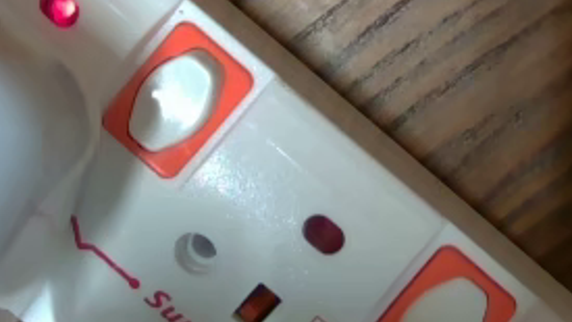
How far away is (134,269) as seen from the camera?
11.3cm

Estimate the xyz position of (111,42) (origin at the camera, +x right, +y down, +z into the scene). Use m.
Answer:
(-0.027, -0.019, 0.107)

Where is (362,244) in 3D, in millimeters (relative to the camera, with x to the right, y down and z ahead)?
(12, 13, 105)

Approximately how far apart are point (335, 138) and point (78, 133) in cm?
3.8

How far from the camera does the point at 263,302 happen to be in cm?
10.9

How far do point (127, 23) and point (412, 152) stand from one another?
5.5 centimetres

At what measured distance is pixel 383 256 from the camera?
10.5 centimetres

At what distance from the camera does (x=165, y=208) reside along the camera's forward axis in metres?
0.109

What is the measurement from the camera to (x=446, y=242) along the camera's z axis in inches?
4.12

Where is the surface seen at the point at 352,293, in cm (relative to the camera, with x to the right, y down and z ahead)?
(1.1, 2.1, 10.5)

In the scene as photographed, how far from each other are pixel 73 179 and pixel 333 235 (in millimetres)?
40

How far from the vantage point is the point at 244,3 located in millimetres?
125

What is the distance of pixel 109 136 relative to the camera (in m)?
0.109

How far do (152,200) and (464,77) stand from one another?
0.188ft

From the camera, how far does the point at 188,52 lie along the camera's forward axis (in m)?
0.107

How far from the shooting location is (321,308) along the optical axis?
0.350ft
